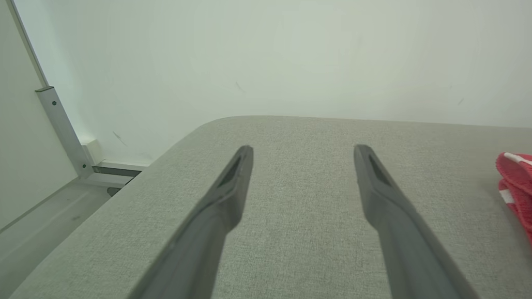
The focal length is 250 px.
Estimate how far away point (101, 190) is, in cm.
91.0
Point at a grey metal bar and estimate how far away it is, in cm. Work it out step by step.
Position in the image: (48, 97)
Endpoints: (44, 87), (87, 177)
Span in the image = √((87 − 44)² + (177 − 87)²) = 100 px
Physical span ≈ 33.6 cm
Distance from the camera = focal length × physical span ÷ span in the image = 250 × 33.6 ÷ 100 = 84.0 cm
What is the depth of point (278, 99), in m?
0.717
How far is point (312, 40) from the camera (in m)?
0.631
